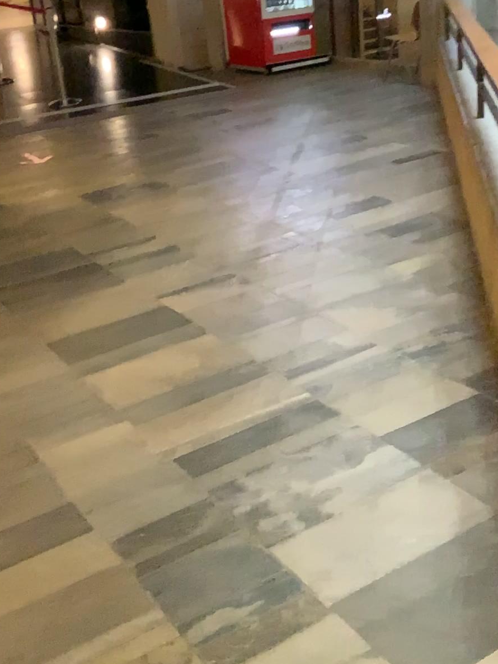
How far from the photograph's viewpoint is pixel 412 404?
10.2 feet

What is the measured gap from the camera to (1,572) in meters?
2.50

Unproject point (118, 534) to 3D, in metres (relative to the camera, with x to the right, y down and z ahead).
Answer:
(-0.37, 0.58, 2.62)

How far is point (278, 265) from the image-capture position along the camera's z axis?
4478 mm

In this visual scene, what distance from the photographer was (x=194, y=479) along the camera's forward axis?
284 cm

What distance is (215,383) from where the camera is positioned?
3.41 metres

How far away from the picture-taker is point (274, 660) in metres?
2.11

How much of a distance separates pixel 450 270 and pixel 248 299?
0.97 metres

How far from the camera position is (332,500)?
266 cm

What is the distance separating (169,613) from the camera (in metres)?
2.29

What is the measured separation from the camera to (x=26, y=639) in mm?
2262

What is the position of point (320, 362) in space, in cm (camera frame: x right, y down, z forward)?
(28, 12, 348)

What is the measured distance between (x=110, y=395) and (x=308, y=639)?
1492 mm

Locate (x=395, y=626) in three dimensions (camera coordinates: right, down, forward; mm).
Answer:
(349, 697, 2159)
